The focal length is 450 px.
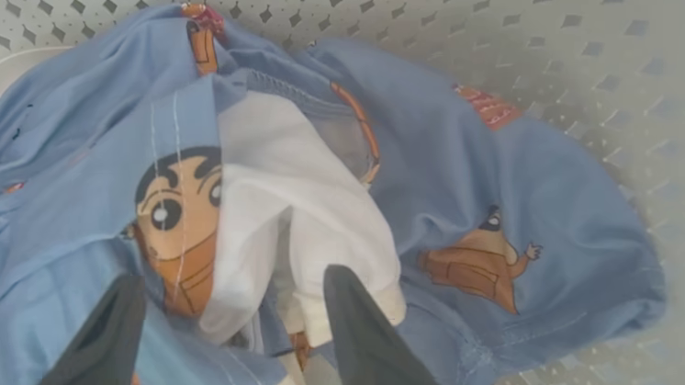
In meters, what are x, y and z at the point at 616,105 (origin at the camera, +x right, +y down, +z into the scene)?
(0.083, -0.027, 0.158)

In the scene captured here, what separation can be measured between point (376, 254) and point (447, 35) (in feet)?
0.310

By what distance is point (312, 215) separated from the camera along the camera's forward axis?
11.3 centimetres

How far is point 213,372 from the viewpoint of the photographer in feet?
0.363

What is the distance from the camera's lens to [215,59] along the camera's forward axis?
0.136 metres

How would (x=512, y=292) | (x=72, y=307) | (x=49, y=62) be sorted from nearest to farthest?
(x=72, y=307) → (x=49, y=62) → (x=512, y=292)

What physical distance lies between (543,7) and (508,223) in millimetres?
69

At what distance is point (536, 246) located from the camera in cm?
16.6

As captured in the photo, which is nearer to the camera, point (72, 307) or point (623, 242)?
point (72, 307)

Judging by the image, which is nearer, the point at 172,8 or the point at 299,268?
the point at 299,268

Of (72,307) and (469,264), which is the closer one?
(72,307)

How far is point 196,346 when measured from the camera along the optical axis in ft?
0.364

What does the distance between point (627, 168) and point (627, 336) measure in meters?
0.053

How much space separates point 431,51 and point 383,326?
0.125 m

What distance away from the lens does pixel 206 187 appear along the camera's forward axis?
103 mm

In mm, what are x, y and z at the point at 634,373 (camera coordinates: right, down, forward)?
(89, 56, 158)

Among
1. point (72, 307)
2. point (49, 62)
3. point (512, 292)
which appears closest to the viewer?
point (72, 307)

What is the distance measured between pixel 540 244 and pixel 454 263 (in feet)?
0.089

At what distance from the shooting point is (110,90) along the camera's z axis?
132mm

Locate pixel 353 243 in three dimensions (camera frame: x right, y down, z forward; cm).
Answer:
(0.2, 1.3, 11.6)

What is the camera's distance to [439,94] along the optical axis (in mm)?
152

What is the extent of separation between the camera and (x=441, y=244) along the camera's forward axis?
0.161m

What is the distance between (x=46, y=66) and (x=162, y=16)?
4.7 cm
